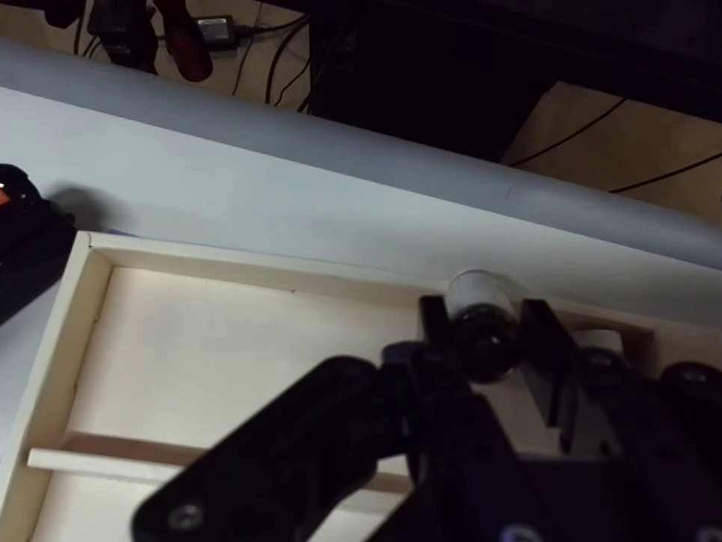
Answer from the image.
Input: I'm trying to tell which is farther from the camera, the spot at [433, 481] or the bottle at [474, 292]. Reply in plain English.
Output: The bottle at [474, 292] lies farther out.
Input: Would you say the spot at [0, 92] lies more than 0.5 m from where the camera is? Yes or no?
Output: no
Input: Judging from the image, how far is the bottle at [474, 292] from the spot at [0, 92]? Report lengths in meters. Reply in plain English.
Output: About 0.26 m apart.
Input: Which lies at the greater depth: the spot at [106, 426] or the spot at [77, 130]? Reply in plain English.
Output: I'd go with the spot at [77, 130].
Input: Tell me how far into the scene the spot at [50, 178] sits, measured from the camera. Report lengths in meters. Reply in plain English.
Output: The camera is 0.27 m from the spot at [50, 178].
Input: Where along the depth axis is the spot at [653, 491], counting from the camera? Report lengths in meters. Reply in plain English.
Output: It's about 0.08 m away.
